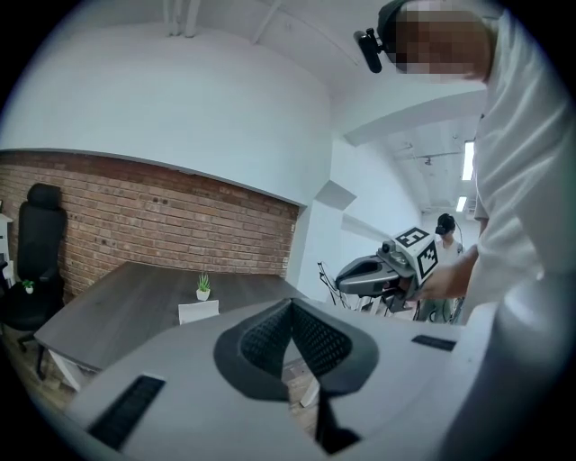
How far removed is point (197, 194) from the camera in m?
0.845

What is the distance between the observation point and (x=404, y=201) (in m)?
2.516

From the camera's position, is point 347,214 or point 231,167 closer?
point 231,167

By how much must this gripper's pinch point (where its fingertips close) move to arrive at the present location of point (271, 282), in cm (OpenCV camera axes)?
(-14.0, 34.6, 90.2)

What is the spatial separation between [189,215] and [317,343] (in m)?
1.057

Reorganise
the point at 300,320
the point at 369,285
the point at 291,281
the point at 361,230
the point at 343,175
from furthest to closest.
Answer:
the point at 361,230 > the point at 291,281 > the point at 343,175 > the point at 369,285 > the point at 300,320

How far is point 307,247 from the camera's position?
1125mm

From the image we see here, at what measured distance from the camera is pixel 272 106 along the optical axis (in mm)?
910

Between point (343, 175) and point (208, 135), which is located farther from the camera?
point (343, 175)

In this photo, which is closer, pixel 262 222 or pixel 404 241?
pixel 404 241

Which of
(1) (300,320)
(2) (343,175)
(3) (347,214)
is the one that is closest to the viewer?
(1) (300,320)

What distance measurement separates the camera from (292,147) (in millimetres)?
1037

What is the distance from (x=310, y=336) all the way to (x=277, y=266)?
1.173 metres

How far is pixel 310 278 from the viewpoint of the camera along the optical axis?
46.21 inches

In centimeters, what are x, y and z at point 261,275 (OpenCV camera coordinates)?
(-22.6, 37.8, 109.6)

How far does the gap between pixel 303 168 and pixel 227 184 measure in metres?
0.646

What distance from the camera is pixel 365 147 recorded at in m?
1.616

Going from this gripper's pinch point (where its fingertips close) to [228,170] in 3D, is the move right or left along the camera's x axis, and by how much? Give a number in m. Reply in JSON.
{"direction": "left", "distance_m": 0.408}

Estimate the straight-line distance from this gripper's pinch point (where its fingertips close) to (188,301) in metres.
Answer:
0.677

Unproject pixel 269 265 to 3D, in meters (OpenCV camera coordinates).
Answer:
(-0.167, 0.304, 1.175)

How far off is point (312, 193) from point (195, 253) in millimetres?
1037

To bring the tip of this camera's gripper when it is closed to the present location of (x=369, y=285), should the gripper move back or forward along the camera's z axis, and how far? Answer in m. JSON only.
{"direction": "forward", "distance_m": 0.088}

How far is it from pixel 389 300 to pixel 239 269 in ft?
3.392

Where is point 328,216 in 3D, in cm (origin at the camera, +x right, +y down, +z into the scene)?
(37.5, -13.4, 122.2)

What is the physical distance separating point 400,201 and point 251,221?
9.992 feet

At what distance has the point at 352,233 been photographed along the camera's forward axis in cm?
172.6

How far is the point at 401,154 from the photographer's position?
1.956 meters
